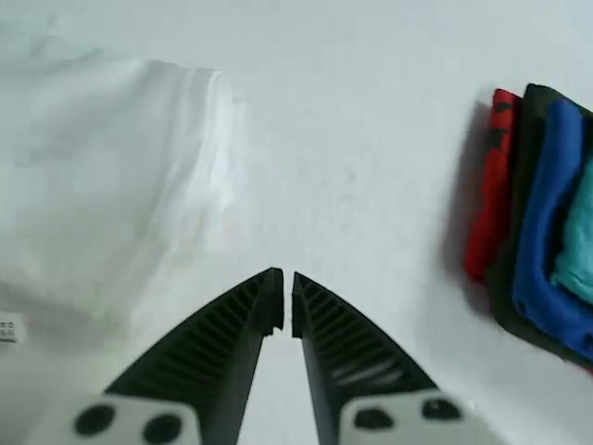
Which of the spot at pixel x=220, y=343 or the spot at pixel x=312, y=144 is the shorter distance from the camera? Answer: spot at pixel x=220, y=343
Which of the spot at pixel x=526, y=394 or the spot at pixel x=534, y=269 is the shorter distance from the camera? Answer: spot at pixel x=534, y=269
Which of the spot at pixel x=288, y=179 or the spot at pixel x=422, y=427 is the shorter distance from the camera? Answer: spot at pixel x=422, y=427
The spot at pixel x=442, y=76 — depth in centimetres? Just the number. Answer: 29.9
